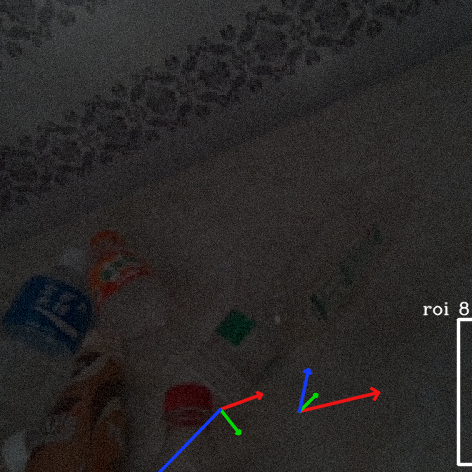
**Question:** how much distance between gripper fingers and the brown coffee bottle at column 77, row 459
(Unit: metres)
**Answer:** 0.243 m

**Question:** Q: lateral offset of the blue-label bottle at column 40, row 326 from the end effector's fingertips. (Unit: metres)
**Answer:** left 0.162 m

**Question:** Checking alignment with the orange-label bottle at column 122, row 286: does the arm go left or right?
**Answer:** left

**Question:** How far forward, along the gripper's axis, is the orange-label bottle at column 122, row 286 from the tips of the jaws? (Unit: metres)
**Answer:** 0.267 m

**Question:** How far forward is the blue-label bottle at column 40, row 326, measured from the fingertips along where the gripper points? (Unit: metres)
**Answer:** 0.278 m

